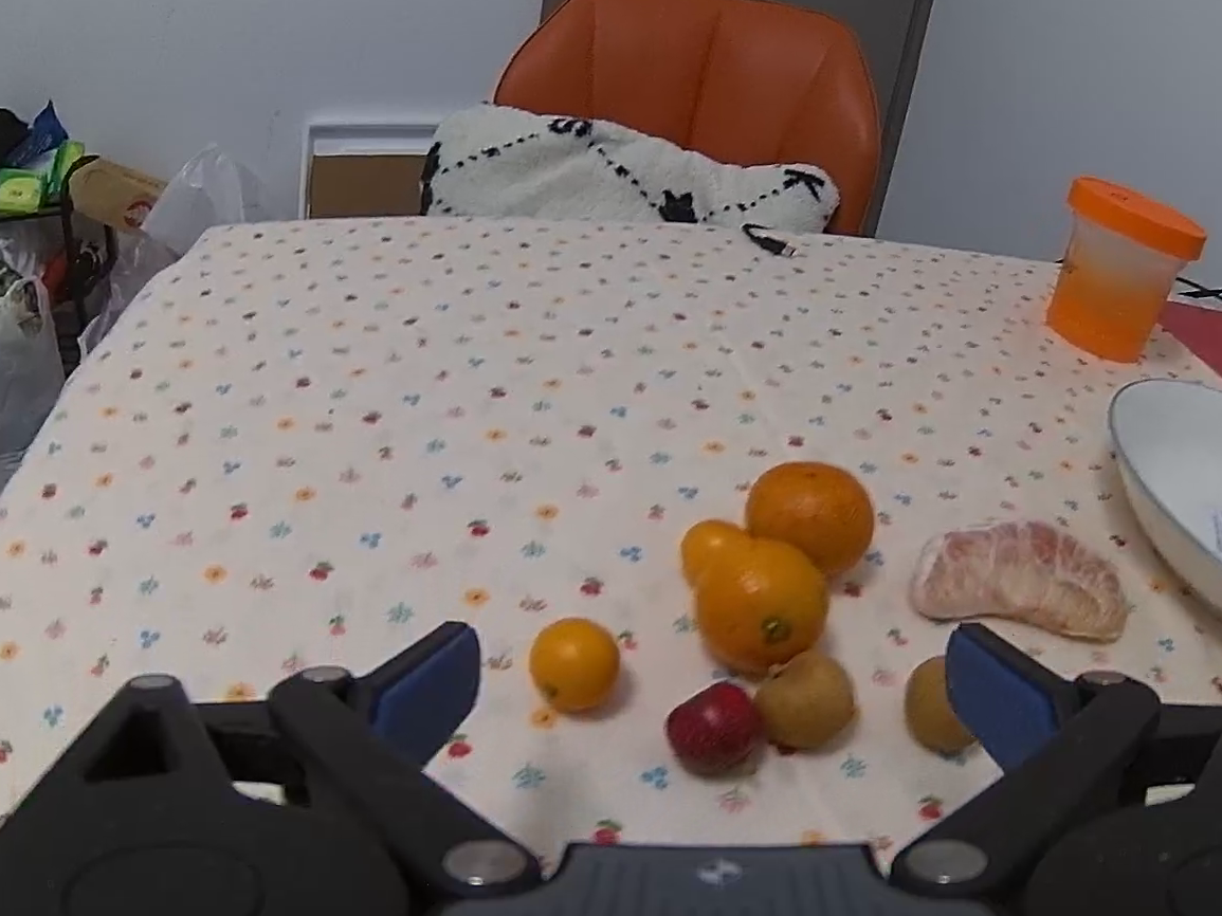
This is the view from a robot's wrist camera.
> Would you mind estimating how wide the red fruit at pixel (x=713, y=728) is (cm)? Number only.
2.4
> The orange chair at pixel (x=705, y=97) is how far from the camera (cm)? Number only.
93.4
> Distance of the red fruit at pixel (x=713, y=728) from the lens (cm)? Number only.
19.0
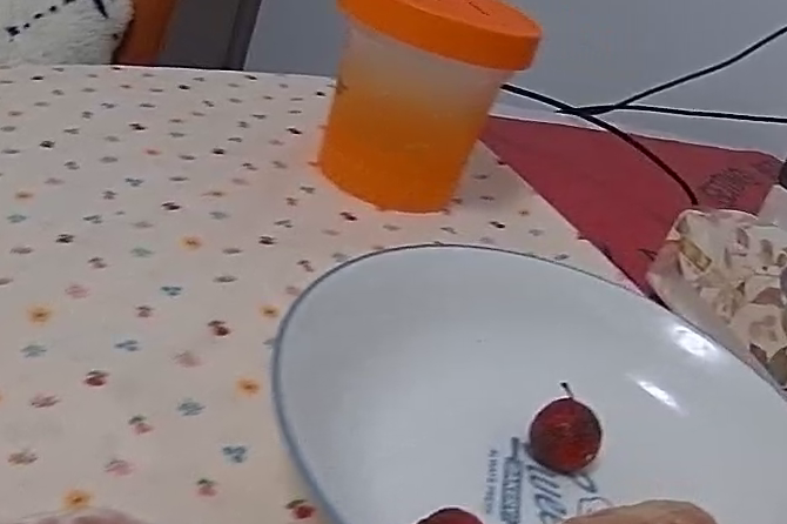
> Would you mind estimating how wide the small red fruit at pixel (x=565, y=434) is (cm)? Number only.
2.6
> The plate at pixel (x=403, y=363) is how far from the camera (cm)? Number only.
30.6
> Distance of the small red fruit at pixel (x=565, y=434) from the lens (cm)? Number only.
29.2
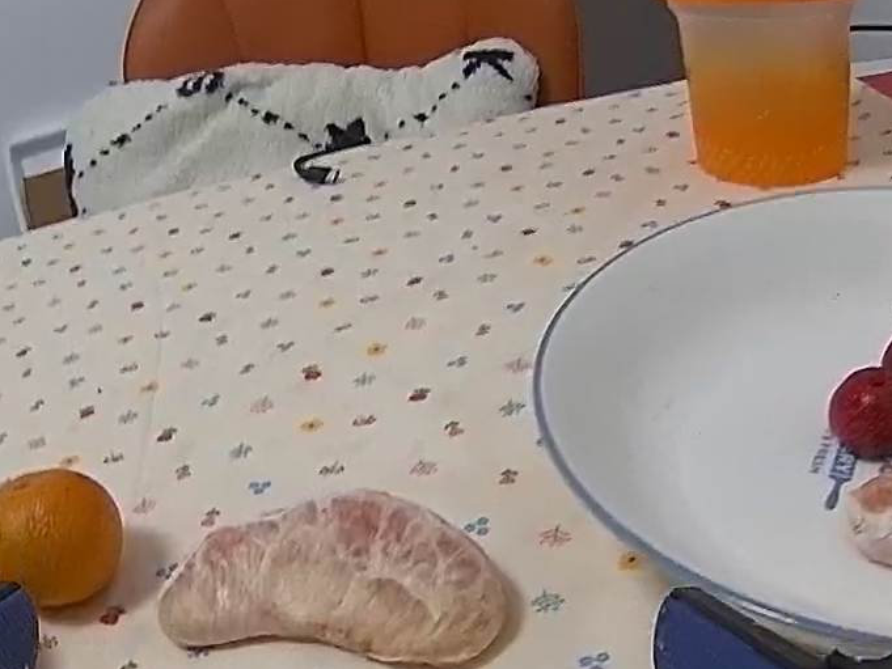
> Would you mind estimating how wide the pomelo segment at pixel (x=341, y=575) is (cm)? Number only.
4.1
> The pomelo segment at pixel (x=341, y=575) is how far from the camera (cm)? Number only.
23.8
